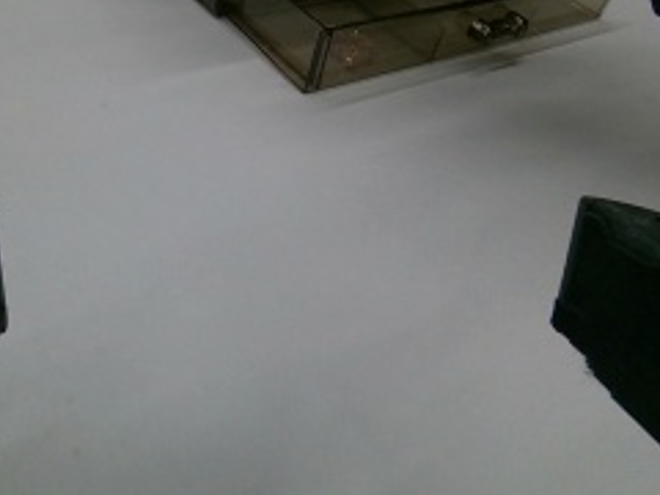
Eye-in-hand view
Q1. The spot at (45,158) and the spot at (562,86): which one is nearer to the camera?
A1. spot at (45,158)

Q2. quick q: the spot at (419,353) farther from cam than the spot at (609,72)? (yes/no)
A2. no

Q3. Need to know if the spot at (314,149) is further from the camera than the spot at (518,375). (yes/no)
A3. yes

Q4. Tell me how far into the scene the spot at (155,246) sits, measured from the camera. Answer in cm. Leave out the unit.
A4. 18.3

